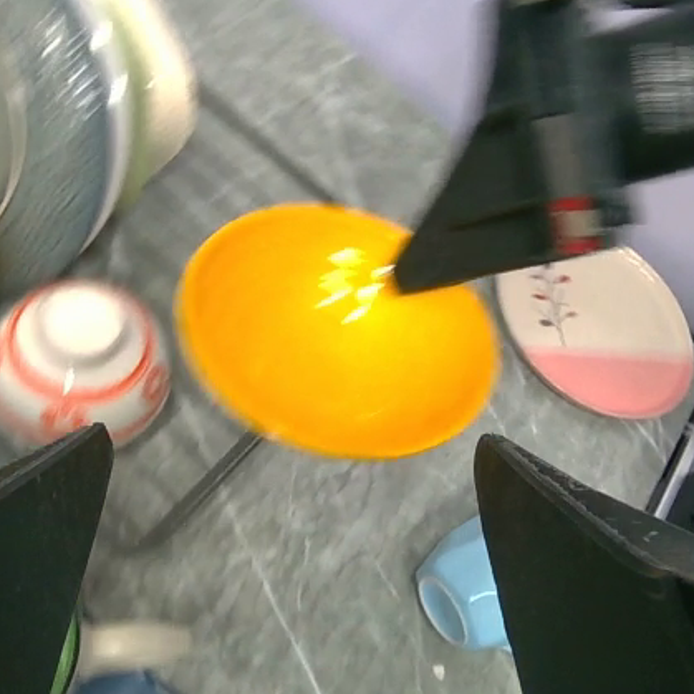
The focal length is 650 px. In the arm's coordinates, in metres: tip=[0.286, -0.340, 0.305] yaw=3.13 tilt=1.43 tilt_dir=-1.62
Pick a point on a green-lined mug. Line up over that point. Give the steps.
Green-lined mug: pixel (98, 648)
Going straight down, the gripper lands at: (177, 638)
Gap right in the picture ≈ -0.041 m
Gap up in the picture ≈ -0.020 m
Picture right, in the arm's axes = (cos(yaw), sin(yaw)) = (cos(3.13), sin(3.13)) = (-1.000, 0.012)
Picture up, in the arm's axes = (-sin(yaw), cos(yaw)) = (-0.012, -1.000)
Move = gap right × picture right + gap up × picture up = -0.041 × (-1.000, 0.012) + (-0.020) × (-0.012, -1.000) = (0.041, 0.020) m
Goal = tip + move = (0.286, -0.340) + (0.041, 0.020) = (0.327, -0.320) m
Length of the move = √(0.041² + 0.020²) = 0.046 m
Lined up before the move (within 0.02 m)? 0.046 ≥ 0.02, so no
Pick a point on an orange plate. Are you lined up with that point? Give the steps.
Orange plate: pixel (338, 365)
Going straight down, the gripper lands at: (177, 638)
Gap right in the picture ≈ 0.043 m
Gap up in the picture ≈ 0.091 m
Picture right, in the arm's axes = (cos(yaw), sin(yaw)) = (cos(3.13), sin(3.13)) = (-1.000, 0.012)
Picture up, in the arm's axes = (-sin(yaw), cos(yaw)) = (-0.012, -1.000)
Move = gap right × picture right + gap up × picture up = 0.043 × (-1.000, 0.012) + 0.091 × (-0.012, -1.000) = (-0.044, -0.090) m
Goal = tip + move = (0.286, -0.340) + (-0.044, -0.090) = (0.242, -0.430) m
Length of the move = √((-0.044)² + (-0.090)²) = 0.100 m
Lined up (within 0.02 m)? 0.100 ≥ 0.02, so no
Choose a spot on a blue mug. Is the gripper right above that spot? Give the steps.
Blue mug: pixel (456, 580)
Going straight down, the gripper lands at: (177, 638)
Gap right in the picture ≈ 0.156 m
Gap up in the picture ≈ 0.034 m
Picture right, in the arm's axes = (cos(yaw), sin(yaw)) = (cos(3.13), sin(3.13)) = (-1.000, 0.012)
Picture up, in the arm's axes = (-sin(yaw), cos(yaw)) = (-0.012, -1.000)
Move = gap right × picture right + gap up × picture up = 0.156 × (-1.000, 0.012) + 0.034 × (-0.012, -1.000) = (-0.156, -0.032) m
Goal = tip + move = (0.286, -0.340) + (-0.156, -0.032) = (0.130, -0.372) m
Length of the move = √((-0.156)² + (-0.032)²) = 0.159 m
Lined up (within 0.02 m)? 0.159 ≥ 0.02, so no
